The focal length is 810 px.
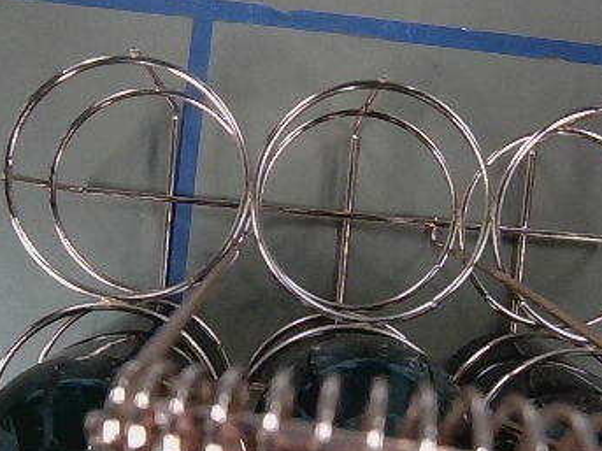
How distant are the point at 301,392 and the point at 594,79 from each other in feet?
0.811

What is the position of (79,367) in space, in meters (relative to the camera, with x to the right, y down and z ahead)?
(-0.068, 0.044, 0.250)

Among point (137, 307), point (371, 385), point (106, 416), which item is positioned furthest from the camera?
point (137, 307)

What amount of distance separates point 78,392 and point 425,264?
208mm

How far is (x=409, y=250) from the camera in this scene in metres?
0.402

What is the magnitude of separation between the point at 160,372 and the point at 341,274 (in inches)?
11.95

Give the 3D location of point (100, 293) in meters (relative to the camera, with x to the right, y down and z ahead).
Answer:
(-0.089, 0.031, 0.361)

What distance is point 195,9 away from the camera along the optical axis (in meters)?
0.404

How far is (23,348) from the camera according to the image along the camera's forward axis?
39.8 centimetres

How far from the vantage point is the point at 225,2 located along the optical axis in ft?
1.325

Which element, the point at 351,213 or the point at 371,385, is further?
the point at 351,213

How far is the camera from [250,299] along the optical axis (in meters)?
0.400

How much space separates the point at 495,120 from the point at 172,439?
34.3cm

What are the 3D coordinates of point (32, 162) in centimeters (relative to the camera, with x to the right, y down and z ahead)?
(-13.1, -3.1, 40.1)

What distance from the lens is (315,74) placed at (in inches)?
15.87

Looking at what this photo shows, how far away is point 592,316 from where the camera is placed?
0.401 metres

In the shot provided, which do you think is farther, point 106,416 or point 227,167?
point 227,167

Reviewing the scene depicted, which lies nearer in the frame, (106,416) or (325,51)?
(106,416)

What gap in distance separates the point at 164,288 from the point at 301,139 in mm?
102

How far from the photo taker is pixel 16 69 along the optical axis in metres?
0.402

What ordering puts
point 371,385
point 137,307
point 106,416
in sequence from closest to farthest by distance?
point 106,416 → point 371,385 → point 137,307

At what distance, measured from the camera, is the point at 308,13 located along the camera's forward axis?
15.91 inches

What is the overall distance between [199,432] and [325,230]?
0.315m
